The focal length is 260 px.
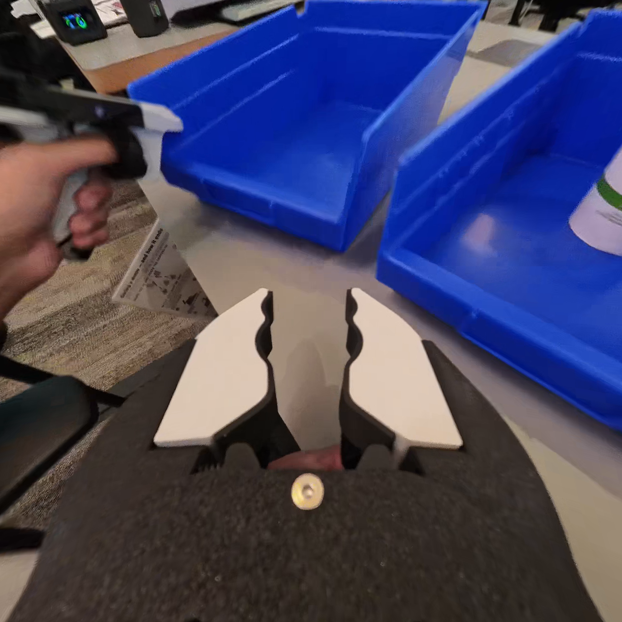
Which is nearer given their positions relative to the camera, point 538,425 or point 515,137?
point 538,425

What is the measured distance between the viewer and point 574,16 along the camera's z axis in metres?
1.813

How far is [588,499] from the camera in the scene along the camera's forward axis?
13.3 centimetres

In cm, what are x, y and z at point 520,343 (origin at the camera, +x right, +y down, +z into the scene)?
(10.7, 1.7, 13.3)

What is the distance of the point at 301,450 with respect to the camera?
15.6 cm

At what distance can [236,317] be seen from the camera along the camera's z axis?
0.338ft

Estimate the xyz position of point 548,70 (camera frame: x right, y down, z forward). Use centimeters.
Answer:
(19.2, -19.4, 21.1)

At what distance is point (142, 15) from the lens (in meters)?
0.471

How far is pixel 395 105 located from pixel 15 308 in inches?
68.93

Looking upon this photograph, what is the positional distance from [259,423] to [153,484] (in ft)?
0.084

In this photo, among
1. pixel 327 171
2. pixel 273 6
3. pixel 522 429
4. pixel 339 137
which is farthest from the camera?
pixel 273 6

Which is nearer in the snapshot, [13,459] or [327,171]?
[13,459]

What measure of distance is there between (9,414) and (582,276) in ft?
1.563

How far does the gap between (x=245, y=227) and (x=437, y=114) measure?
0.238 metres

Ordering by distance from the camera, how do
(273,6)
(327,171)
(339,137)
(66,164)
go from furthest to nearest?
(273,6), (339,137), (327,171), (66,164)

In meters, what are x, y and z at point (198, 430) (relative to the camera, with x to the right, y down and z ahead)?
(-0.027, 0.029, 0.064)

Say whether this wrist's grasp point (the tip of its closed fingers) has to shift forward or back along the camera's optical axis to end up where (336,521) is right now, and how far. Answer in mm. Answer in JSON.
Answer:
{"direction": "back", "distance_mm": 98}

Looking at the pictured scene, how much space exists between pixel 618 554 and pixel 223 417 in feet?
0.642

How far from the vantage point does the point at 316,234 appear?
0.207m

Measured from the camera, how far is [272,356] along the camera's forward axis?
0.618ft

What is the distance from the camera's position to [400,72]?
0.324 metres

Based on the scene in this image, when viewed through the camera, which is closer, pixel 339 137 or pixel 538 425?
pixel 538 425

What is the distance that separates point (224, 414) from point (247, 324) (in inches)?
1.54

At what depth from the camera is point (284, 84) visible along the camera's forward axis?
12.99 inches

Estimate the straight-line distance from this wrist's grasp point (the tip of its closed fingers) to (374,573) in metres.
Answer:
0.115

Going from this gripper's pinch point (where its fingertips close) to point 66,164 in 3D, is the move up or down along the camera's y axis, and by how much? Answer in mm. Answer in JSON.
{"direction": "up", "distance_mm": 88}

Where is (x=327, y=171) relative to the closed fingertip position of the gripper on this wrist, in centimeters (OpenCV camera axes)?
(1.9, -15.1, 15.7)
